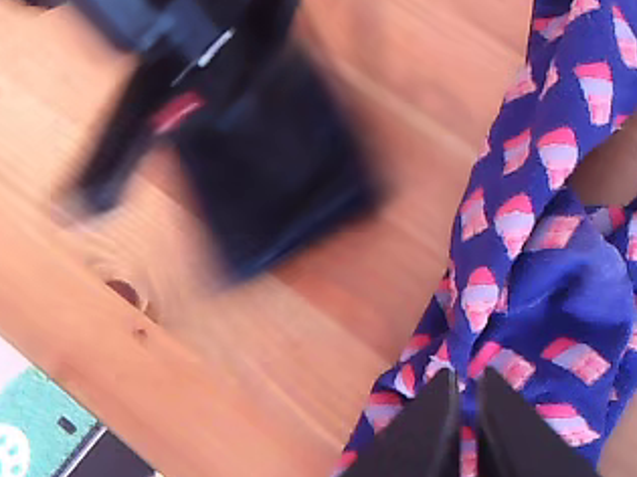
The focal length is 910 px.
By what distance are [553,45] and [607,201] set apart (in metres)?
0.067

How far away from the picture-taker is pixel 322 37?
41.1cm

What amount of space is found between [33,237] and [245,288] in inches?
3.85

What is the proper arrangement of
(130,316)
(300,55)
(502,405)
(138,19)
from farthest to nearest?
(130,316), (300,55), (138,19), (502,405)

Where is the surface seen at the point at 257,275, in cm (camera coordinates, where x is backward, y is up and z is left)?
(-38.3, -1.5, 2.4)

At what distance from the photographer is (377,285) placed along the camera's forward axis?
0.374 m

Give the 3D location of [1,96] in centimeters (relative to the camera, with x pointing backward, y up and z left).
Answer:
(-44.0, 6.5, 14.2)

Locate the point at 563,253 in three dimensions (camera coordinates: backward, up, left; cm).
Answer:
(-30.1, -0.5, -8.2)

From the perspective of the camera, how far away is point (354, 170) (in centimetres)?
37.9

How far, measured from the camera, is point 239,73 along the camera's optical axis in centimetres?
31.0

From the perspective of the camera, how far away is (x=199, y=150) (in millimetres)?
364

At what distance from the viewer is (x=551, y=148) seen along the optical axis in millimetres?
306

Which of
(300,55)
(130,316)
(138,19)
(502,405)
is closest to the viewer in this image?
(502,405)

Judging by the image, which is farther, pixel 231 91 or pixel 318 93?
pixel 318 93

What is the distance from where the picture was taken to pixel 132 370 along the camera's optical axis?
38.9 cm

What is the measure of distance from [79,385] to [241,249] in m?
0.087

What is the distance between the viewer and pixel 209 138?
36.0 centimetres

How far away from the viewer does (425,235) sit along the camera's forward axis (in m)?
0.375

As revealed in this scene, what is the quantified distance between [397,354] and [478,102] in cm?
11.3

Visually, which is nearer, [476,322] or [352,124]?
[476,322]

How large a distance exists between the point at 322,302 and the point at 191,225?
0.222 feet

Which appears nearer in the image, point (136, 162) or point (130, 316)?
point (136, 162)

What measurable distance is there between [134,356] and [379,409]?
11.1 cm
